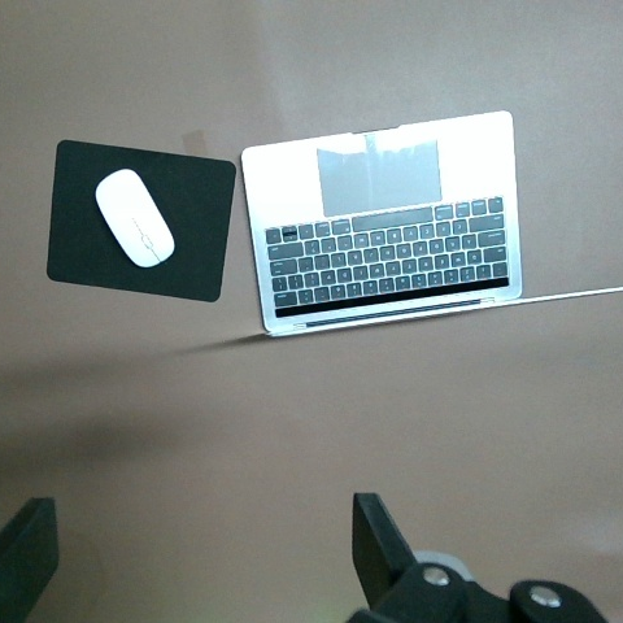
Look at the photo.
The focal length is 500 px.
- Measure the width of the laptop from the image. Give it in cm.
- 30.1 cm
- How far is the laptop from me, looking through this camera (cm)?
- 57.0 cm
